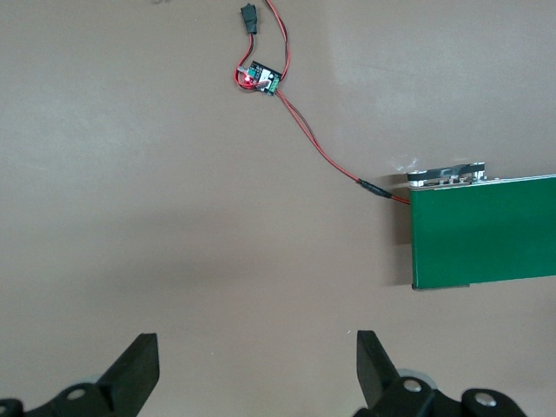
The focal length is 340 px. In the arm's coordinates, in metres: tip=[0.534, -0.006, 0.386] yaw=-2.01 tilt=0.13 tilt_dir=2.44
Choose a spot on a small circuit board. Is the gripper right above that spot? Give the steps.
Small circuit board: at (261, 78)
Spot straight below the gripper: (282, 199)
Offset right in the picture ≈ -0.027 m
Offset up in the picture ≈ 0.187 m
Picture right, in the arm's axes = (cos(yaw), sin(yaw)) = (cos(-2.01), sin(-2.01)) = (-0.425, -0.905)
Picture up, in the arm's axes = (-sin(yaw), cos(yaw)) = (0.905, -0.425)
Move = offset right × picture right + offset up × picture up = -0.027 × (-0.425, -0.905) + 0.187 × (0.905, -0.425) = (0.181, -0.055) m
Target = tip + move = (0.534, -0.006) + (0.181, -0.055) = (0.715, -0.061) m
Distance to move = √(0.181² + (-0.055)²) = 0.189 m
Lined up (within 0.02 m)? 0.189 ≥ 0.02, so no
